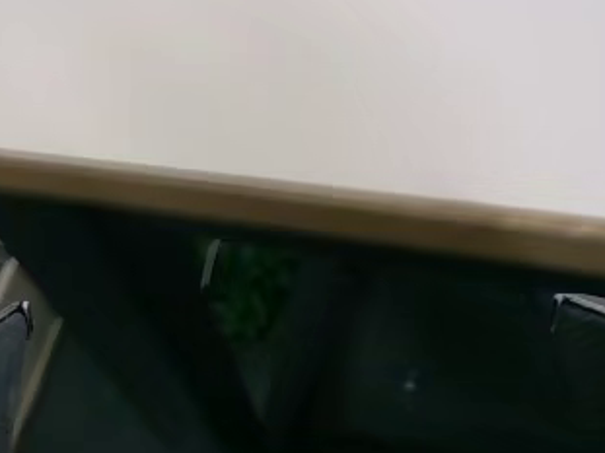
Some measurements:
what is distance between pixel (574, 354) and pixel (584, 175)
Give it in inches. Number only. 3.8
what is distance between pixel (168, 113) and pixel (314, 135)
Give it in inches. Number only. 1.7
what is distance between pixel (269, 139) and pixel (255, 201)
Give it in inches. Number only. 0.7
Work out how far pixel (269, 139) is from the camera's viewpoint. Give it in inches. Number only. 8.3
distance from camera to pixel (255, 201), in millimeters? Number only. 212
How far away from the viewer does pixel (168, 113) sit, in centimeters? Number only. 22.2
